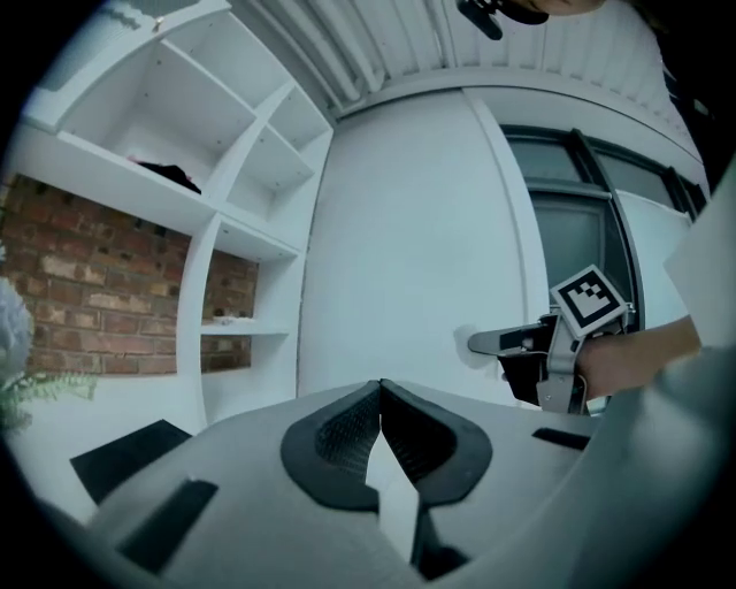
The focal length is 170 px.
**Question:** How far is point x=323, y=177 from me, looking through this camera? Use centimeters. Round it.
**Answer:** Somewhere near 102 centimeters.

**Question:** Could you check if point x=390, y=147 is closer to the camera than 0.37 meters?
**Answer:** no

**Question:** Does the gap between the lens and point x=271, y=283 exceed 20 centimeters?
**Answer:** yes

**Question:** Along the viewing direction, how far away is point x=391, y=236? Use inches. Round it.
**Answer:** 30 inches.

